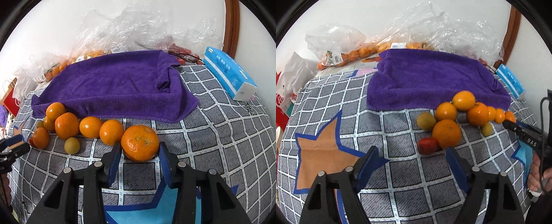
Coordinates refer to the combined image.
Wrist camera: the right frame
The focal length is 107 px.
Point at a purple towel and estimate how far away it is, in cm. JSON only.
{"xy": [431, 79], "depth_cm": 23.1}
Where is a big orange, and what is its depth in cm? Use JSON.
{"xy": [446, 133], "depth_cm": 12.9}
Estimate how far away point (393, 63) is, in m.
0.222
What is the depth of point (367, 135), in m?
0.137
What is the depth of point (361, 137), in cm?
13.4
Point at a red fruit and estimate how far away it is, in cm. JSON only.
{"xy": [427, 145], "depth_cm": 12.6}
